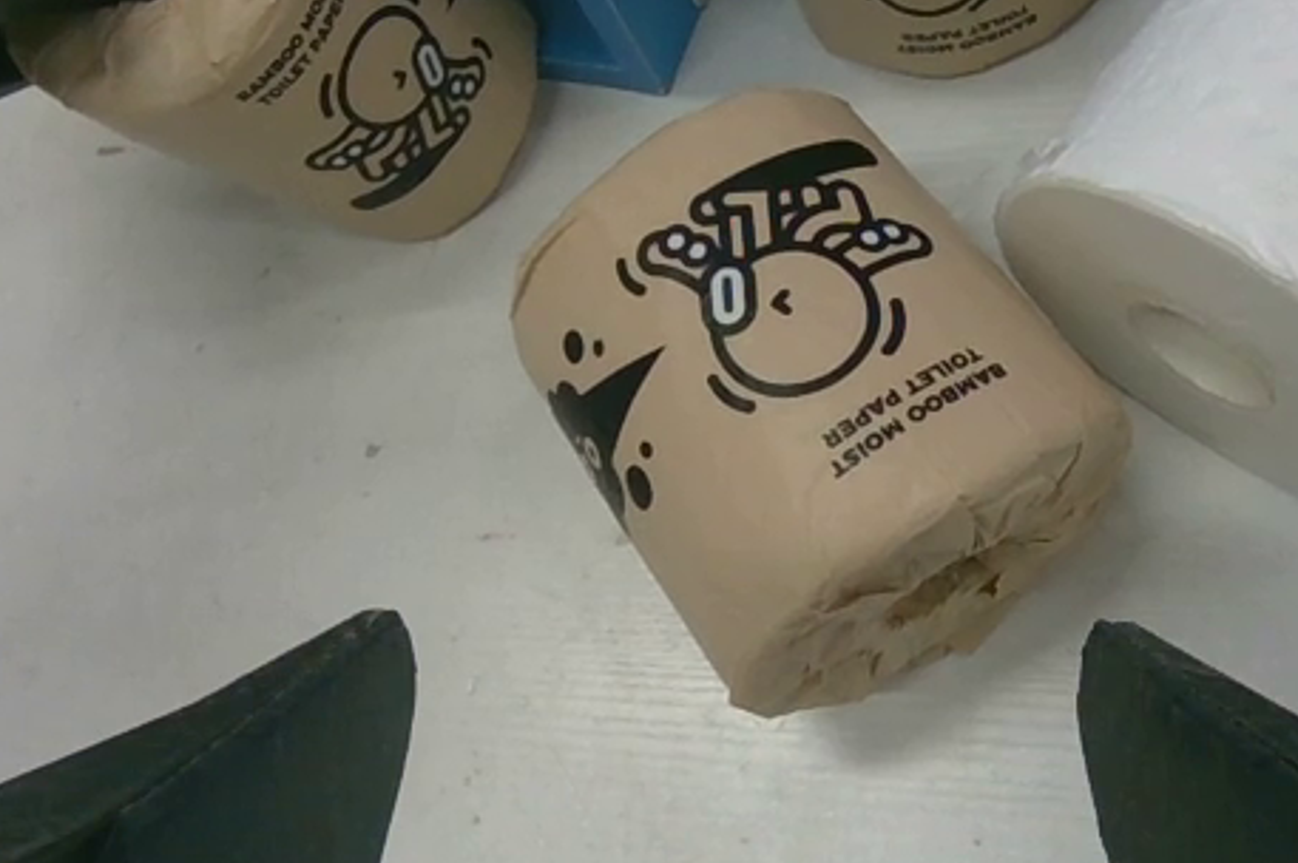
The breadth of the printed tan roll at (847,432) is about 9.8 cm.
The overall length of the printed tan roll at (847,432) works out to 14.4 cm.
